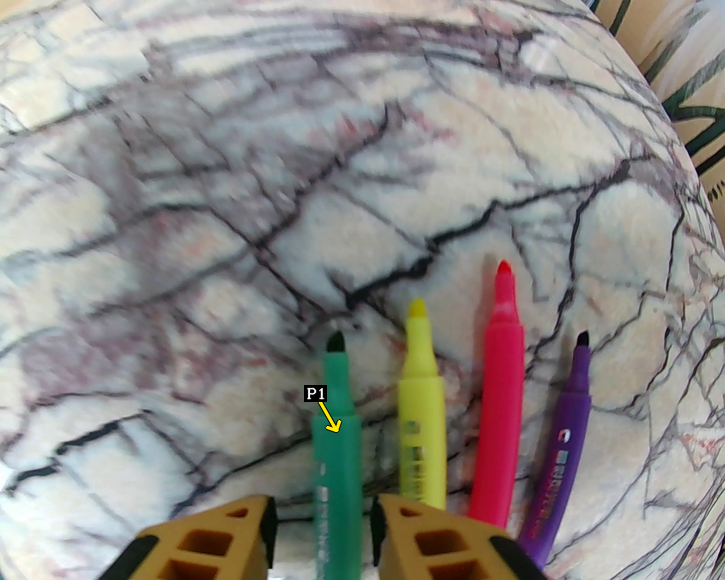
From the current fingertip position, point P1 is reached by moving 0 centimetres to the right, 0 centimetres up and 2 centimetres forward.
